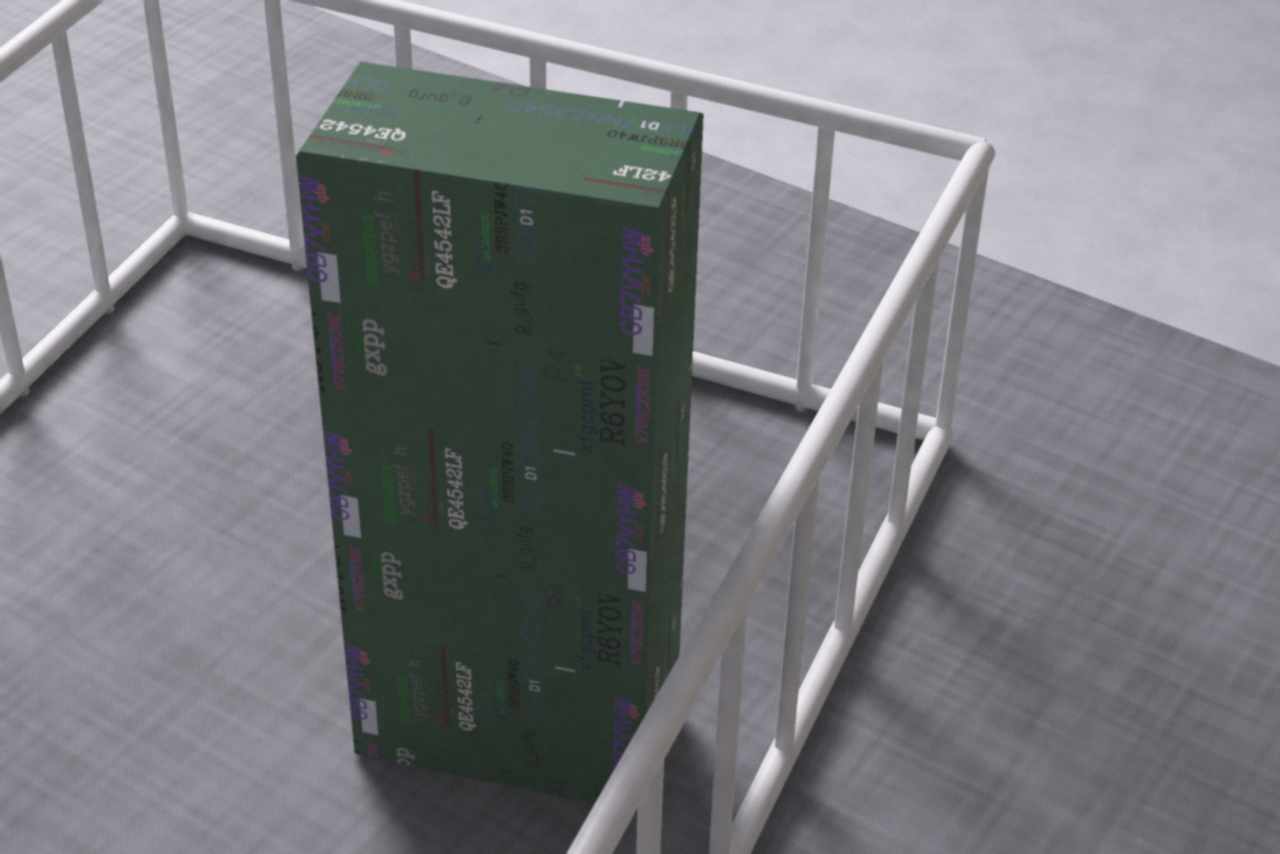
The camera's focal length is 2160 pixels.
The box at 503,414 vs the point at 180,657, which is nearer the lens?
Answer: The box at 503,414.
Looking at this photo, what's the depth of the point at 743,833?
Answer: Approximately 54.5 cm.
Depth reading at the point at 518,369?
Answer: Approximately 47.4 cm.
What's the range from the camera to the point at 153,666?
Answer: Approximately 59.7 cm.
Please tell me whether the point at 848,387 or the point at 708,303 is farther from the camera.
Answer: The point at 708,303.
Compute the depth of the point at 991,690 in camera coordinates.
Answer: Approximately 59.7 cm.
